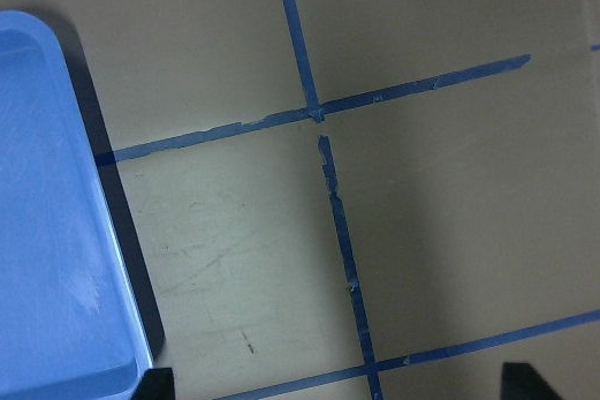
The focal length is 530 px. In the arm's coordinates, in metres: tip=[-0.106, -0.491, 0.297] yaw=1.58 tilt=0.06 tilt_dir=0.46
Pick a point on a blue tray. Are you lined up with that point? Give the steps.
Blue tray: pixel (24, 277)
Spot straight below the gripper: (297, 194)
Error right in the picture: about -0.237 m
Error up in the picture: about -0.069 m
Picture right, in the arm's axes = (cos(yaw), sin(yaw)) = (cos(1.58), sin(1.58)) = (-0.009, 1.000)
Picture up, in the arm's axes = (-sin(yaw), cos(yaw)) = (-1.000, -0.009)
Move = error right * picture right + error up * picture up = -0.237 * (-0.009, 1.000) + (-0.069) * (-1.000, -0.009) = (0.071, -0.236) m
Target = tip + move = (-0.106, -0.491) + (0.071, -0.236) = (-0.035, -0.727) m
Length of the move = sqrt(0.071^2 + (-0.236)^2) = 0.246 m
Lined up (within 0.02 m)? 0.246 >= 0.02, so no
